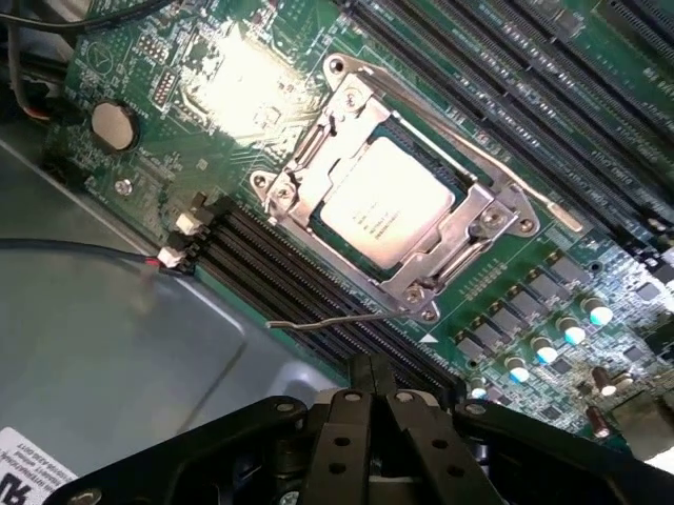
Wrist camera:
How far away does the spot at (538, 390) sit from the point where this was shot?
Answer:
Roughly 7.4 inches.
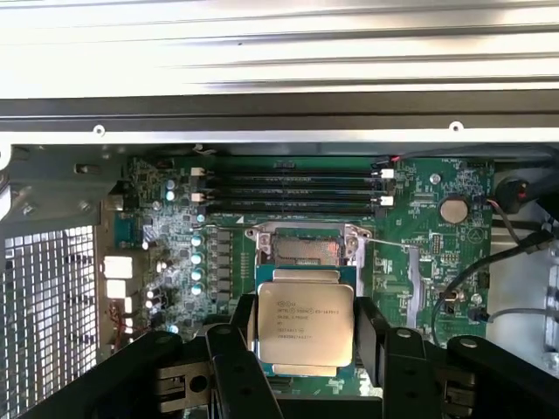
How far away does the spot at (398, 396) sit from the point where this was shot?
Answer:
Roughly 2.8 inches.
